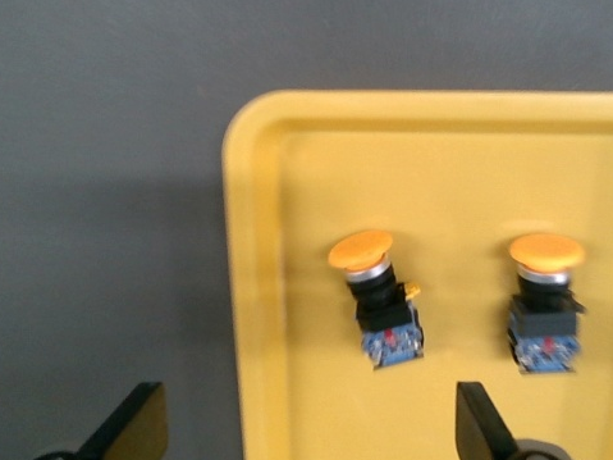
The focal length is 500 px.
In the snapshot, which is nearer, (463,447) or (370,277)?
(463,447)

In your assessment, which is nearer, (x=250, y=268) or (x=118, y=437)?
(x=118, y=437)

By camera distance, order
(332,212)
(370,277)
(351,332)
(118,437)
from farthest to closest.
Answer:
(351,332)
(332,212)
(370,277)
(118,437)

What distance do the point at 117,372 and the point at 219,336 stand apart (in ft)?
0.281

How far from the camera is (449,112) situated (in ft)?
0.844

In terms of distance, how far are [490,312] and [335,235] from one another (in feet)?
0.363

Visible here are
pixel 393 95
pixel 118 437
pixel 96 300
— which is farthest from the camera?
pixel 96 300

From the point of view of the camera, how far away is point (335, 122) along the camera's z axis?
10.84 inches

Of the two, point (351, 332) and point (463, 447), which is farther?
point (351, 332)

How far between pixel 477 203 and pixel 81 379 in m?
0.308

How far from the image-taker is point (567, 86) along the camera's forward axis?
268 mm

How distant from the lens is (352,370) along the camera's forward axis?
33.6 cm

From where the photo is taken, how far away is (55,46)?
305 millimetres

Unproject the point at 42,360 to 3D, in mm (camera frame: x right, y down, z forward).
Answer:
(-193, 96, 373)

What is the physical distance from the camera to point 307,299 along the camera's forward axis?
12.79 inches

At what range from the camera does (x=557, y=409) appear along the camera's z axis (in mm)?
323

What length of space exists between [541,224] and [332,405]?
185mm

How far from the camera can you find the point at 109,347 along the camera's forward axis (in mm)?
362

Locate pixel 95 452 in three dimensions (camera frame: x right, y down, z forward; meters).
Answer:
(-0.049, 0.052, 0.119)

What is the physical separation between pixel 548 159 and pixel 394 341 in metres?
0.139

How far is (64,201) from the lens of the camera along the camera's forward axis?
0.333m

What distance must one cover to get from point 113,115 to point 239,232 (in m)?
0.111

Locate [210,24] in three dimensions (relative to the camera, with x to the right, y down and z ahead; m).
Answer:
(-0.055, -0.119, 0.288)
